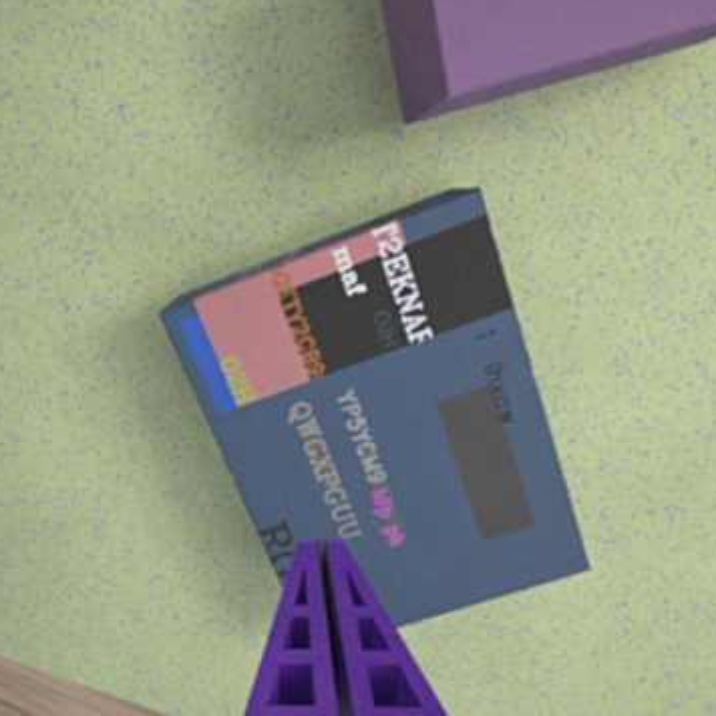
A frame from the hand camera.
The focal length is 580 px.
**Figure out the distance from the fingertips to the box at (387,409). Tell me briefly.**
roughly 8.2cm

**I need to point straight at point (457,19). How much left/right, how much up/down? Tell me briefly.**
Translate 3.6cm right and 12.9cm up.

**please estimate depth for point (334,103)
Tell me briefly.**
Roughly 21.3cm.

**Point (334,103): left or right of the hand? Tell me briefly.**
I'm going with right.

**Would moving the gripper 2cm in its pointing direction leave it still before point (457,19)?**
yes

